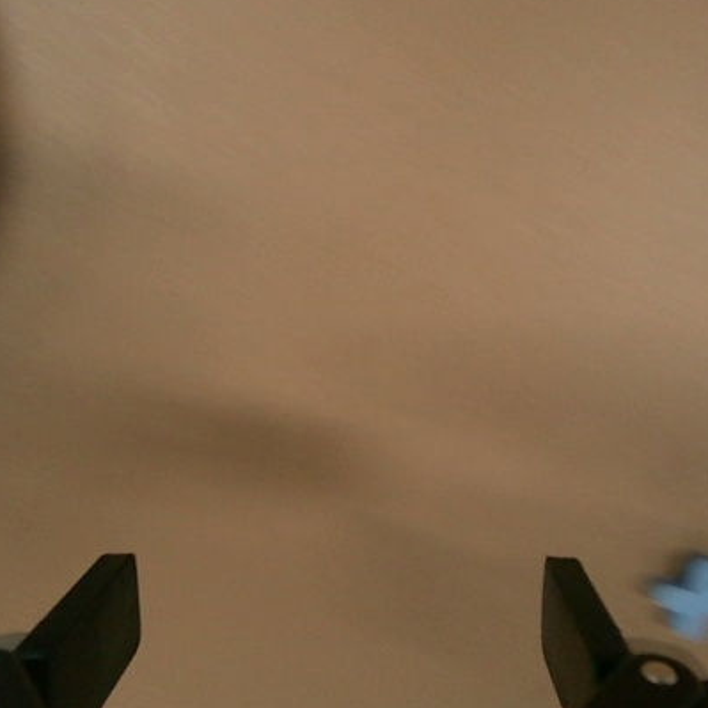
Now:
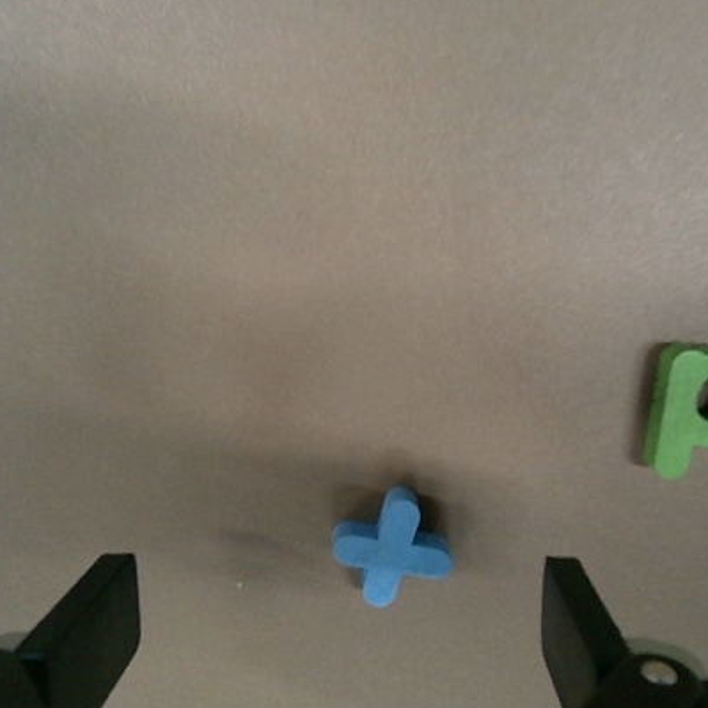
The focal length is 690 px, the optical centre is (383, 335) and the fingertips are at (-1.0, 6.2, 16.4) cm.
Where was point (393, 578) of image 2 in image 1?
[707, 619]
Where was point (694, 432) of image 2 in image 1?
out of view
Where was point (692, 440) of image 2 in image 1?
out of view
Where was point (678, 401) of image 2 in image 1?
out of view
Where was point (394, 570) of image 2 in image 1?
[706, 614]
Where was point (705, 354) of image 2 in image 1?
out of view
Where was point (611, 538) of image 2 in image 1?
out of view
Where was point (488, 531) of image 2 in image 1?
out of view
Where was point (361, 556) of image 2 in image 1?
[674, 602]
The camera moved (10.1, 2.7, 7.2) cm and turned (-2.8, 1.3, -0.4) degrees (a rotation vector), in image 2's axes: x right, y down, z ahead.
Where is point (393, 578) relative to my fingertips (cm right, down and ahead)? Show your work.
Same point in image 1: (707, 619)
Lens distortion: small
Without the rotation = (707, 619) rotated by (2.8, -1.3, 0.4) degrees = (681, 580)
Disparity in x = 681 - 393 = 288 px
Pixels from centre = 681 - 383 = 298 px
Depth = (focal length × move right - pixels from centre × move ahead) / disparity = (690 × 10.1 - 298 × 7.2) / 288 = (6969 - 2145.6) / 288 = 4823.4 / 288 = 16.7 cm
Right of the camera = (x - centre x) × depth / focal length = (393 - 383) × 16.7 / 690 = 0.2 cm
Down from the camera = (y - centre y) × depth / focal length = (578 - 335) × 16.7 / 690 = 5.9 cm
From the fingertips = (right, down, depth) - fingertips = (0.2, 5.9, 16.7) - (-1.0, 6.2, 16.4) = (1.2, -0.3, 0.3) cm
Would the fingertips close on that exact spot? yes
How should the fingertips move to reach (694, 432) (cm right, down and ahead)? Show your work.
Same point in image 1: out of view, so can't triangulate
Depth ≈ 16.3 cm
Right of the camera = (x - centre x) × depth / focal length = (694 - 383) × 16.3 / 690 = 7.3 cm
Down from the camera = (y - centre y) × depth / focal length = (432 - 335) × 16.3 / 690 = 2.3 cm
From the fingertips = (right, down, depth) - fingertips = (7.3, 2.3, 16.3) - (-1.0, 6.2, 16.4) = (8.3, -3.9, -0.1) cm
Would the fingertips close on that exact spot? no
